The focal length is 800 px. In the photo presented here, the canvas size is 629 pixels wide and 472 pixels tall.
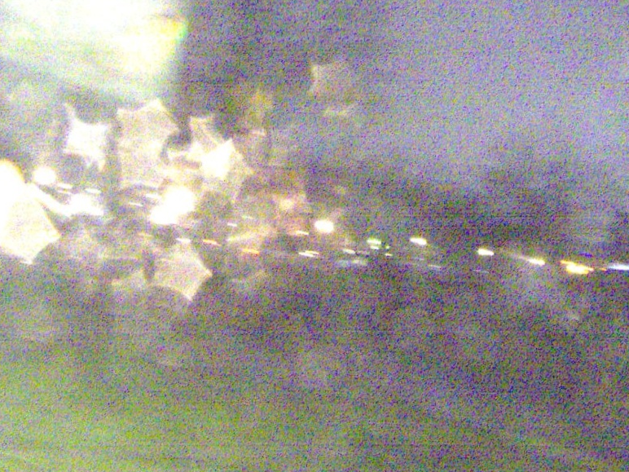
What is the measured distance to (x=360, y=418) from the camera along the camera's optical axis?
287 inches

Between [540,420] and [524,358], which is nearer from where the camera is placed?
[540,420]

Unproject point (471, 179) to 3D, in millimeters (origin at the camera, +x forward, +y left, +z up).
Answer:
(44091, -8549, 2909)

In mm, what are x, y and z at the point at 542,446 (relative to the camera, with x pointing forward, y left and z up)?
(6821, -1952, -1736)

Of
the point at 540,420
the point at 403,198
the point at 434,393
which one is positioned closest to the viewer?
the point at 540,420

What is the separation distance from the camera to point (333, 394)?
26.8 feet

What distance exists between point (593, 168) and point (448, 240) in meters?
9.52

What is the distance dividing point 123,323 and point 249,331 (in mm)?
1950

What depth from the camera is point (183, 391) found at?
7.58m

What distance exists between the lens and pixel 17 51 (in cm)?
483

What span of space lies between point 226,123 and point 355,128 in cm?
284

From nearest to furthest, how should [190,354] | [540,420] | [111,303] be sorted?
[540,420] → [190,354] → [111,303]

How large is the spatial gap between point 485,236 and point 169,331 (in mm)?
34104

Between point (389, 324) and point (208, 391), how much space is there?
825cm

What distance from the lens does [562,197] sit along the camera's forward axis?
44.1 metres

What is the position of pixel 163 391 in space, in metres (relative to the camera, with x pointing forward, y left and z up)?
(7.53, 1.42, -1.42)

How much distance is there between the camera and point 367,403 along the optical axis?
792cm

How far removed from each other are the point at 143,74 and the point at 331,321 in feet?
31.5

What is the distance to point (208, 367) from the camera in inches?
351

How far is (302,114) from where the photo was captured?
56.1ft

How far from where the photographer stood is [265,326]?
520 inches

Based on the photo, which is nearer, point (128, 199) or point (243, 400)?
point (128, 199)

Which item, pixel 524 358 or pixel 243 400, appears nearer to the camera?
pixel 243 400
